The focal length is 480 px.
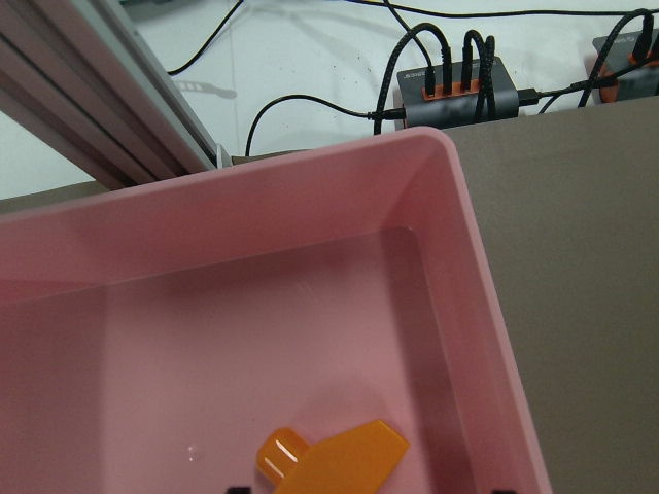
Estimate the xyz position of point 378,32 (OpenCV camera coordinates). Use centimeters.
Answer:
(4.7, -21.2, 47.3)

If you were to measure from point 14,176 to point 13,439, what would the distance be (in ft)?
0.946

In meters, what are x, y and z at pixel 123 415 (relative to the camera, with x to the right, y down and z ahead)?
(-0.123, 0.101, 0.283)

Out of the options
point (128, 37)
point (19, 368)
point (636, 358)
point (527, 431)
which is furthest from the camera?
point (19, 368)

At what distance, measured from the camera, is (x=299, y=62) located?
0.472 meters

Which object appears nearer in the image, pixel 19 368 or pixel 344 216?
pixel 344 216

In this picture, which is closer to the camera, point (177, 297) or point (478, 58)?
point (177, 297)

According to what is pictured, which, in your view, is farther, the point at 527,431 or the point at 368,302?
the point at 368,302

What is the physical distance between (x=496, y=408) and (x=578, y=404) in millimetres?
96

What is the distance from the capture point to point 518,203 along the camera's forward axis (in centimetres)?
29.6

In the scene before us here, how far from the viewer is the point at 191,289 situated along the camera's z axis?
0.988 feet

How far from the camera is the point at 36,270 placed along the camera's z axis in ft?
0.884

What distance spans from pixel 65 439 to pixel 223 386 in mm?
100

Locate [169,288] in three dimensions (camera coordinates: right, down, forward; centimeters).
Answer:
(-10.3, 2.8, 30.3)

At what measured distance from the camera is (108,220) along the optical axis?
0.229m

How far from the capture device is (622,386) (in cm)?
26.0

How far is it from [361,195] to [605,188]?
160 mm

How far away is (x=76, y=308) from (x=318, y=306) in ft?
0.514

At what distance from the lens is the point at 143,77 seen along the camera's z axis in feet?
0.663

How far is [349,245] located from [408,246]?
36mm

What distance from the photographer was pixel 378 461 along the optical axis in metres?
0.230

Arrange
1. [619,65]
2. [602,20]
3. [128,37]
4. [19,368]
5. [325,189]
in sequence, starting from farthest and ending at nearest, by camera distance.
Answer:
[602,20], [619,65], [19,368], [325,189], [128,37]

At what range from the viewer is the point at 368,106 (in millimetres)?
448
